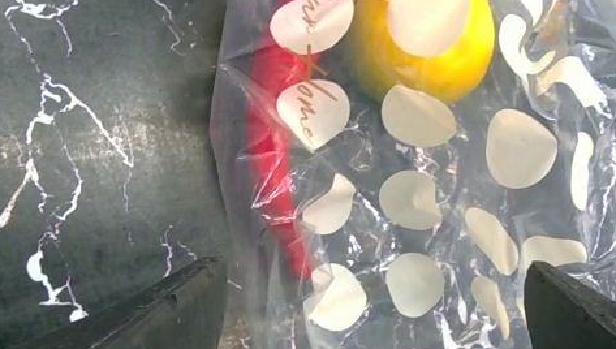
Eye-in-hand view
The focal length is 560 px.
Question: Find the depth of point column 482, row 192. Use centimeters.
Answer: 20.8 centimeters

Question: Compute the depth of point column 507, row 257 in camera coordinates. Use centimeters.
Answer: 20.8 centimeters

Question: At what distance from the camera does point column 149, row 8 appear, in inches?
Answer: 9.2 inches

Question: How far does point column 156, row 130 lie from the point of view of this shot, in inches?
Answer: 8.9 inches

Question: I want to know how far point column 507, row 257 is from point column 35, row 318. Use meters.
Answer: 0.168 meters

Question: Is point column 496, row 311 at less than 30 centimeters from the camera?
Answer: yes

